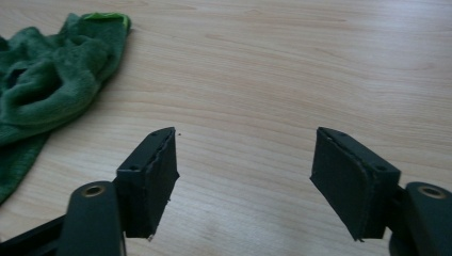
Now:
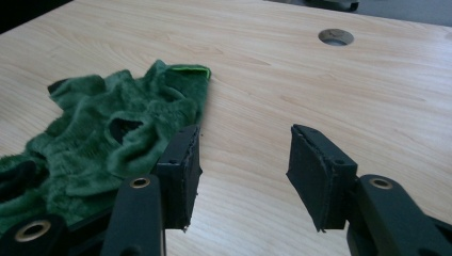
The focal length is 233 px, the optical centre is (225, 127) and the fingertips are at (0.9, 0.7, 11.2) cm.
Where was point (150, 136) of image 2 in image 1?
[47, 76]
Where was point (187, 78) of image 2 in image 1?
[99, 25]
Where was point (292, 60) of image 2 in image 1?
[219, 2]
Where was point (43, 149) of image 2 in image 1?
out of view
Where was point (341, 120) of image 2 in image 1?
[266, 47]
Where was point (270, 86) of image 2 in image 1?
[195, 28]
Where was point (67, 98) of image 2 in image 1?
out of view
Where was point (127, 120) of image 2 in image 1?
[24, 68]
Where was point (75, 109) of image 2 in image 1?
out of view
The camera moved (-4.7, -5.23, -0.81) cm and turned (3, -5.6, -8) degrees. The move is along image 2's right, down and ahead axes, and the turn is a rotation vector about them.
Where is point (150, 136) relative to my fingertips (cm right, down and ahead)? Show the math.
In image 1: (47, 76)
Lens distortion: small
Without the rotation = (47, 76) rotated by (-3, 5.6, 8) degrees = (90, 71)
Shift in y = 71 − 136 = -65 px
Pixels from centre = 71 − 127 = -56 px
Depth = (focal length × move down − pixels from centre × move ahead) ÷ shift = (233 × (-5.23) − (-56) × (-0.81)) ÷ (-65) = (-1218.59 − 45.36) ÷ (-65) = -1263.95 ÷ (-65) = 19.4 cm
Right of the camera = (x − centre x) × depth ÷ focal length = (150 − 225) × 19.4 ÷ 233 = -6.2 cm
Down from the camera = (y − centre y) × depth ÷ focal length = (136 − 127) × 19.4 ÷ 233 = 0.7 cm
From the fingertips = (right, down, depth) − fingertips = (-6.2, 0.7, 19.4) − (0.9, 0.7, 11.2) = (-7.1, 0.0, 8.2) cm
Would the fingertips close on that exact spot? no
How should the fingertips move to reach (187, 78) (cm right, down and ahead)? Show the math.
In image 1: (99, 25)
Lens distortion: small
Without the rotation = (99, 25) rotated by (-3, 5.6, 8) degrees = (143, 29)
Shift in y = 29 − 78 = -49 px
Pixels from centre = 29 − 127 = -98 px
Depth = (focal length × move down − pixels from centre × move ahead) ÷ shift = (233 × (-5.23) − (-98) × (-0.81)) ÷ (-49) = (-1218.59 − 79.38) ÷ (-49) = -1297.97 ÷ (-49) = 26.5 cm
Right of the camera = (x − centre x) × depth ÷ focal length = (187 − 225) × 26.5 ÷ 233 = -4.3 cm
Down from the camera = (y − centre y) × depth ÷ focal length = (78 − 127) × 26.5 ÷ 233 = -5.6 cm
From the fingertips = (right, down, depth) − fingertips = (-4.3, -5.6, 26.5) − (0.9, 0.7, 11.2) = (-5.2, -6.3, 15.3) cm
Would the fingertips close on that exact spot? no
